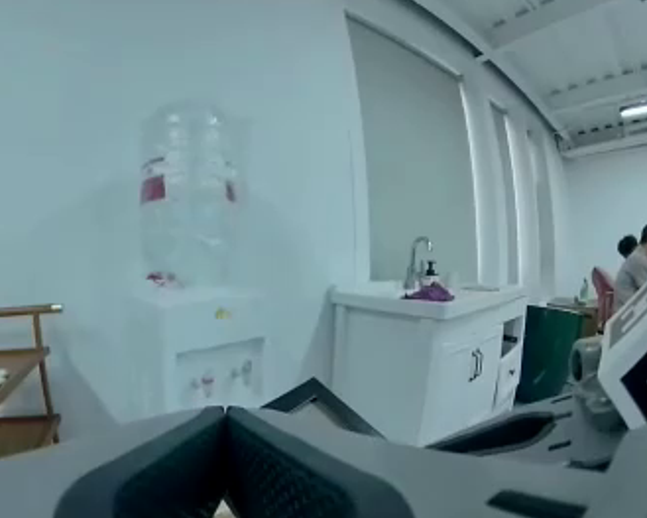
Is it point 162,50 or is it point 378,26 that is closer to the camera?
point 162,50

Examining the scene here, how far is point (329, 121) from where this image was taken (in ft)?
4.403

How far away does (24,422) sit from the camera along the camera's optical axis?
1.672ft

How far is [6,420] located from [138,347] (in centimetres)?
55.5

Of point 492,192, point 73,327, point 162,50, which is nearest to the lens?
point 73,327

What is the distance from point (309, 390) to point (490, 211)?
265.1cm

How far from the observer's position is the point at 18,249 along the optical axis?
0.605 metres

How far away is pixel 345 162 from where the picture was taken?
1387mm

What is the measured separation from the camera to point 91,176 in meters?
0.752

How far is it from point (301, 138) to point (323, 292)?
66.5cm

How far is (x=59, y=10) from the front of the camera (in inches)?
24.51

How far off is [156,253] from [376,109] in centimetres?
158.8

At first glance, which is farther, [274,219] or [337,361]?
[337,361]

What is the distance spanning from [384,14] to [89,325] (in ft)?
8.011

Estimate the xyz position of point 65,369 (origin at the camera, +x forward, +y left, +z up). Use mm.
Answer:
(691, 814, -383)

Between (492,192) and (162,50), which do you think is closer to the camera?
(162,50)

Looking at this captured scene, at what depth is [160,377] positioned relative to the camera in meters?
0.517

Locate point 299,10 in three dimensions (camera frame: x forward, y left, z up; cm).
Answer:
(127.8, 3.1, 125.4)

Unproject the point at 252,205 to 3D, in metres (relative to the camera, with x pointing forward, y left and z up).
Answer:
(1.099, 0.261, 0.204)

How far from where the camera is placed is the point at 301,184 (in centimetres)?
123.9

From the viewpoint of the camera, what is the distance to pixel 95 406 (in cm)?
74.4

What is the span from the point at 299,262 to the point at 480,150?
6.898 ft

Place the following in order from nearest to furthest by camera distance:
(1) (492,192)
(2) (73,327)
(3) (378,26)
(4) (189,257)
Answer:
1. (4) (189,257)
2. (2) (73,327)
3. (3) (378,26)
4. (1) (492,192)
